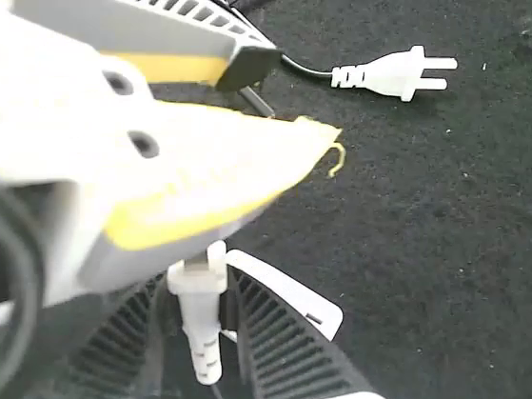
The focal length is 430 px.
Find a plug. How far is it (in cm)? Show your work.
Pixel: (392, 75)
Opposite edges: (389, 54), (401, 98)
Apparent span = √((401 - 389)² + (98 - 54)²) = 46 px
Real span ≈ 2.1 cm
Distance = focal length · real span / apparent span = 430 · 2.1 / 46 = 19.6 cm
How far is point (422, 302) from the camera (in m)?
0.179
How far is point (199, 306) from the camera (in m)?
0.116
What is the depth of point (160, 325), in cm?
10.5
